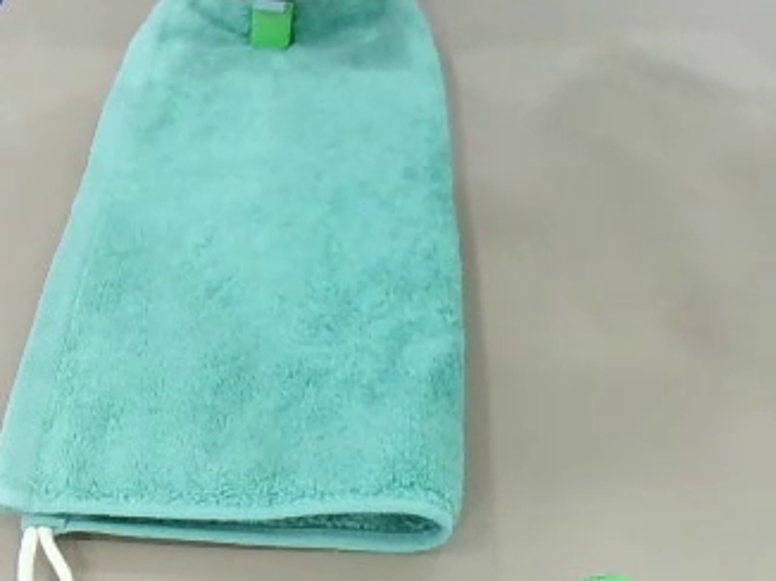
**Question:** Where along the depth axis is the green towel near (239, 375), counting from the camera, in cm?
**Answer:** 34.2 cm.

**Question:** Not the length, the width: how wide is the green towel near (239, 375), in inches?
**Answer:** 7.1 in.

